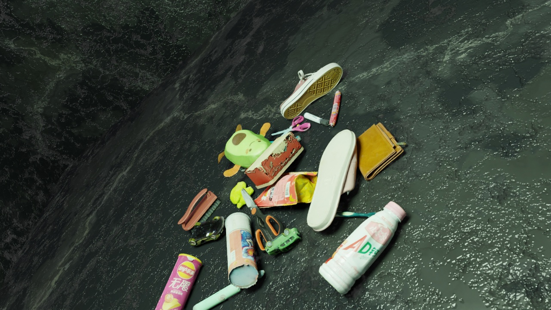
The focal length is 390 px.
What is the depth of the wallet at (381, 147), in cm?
92.6
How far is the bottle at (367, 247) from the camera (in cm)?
75.5
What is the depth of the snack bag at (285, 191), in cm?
104.4
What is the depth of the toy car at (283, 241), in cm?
92.4
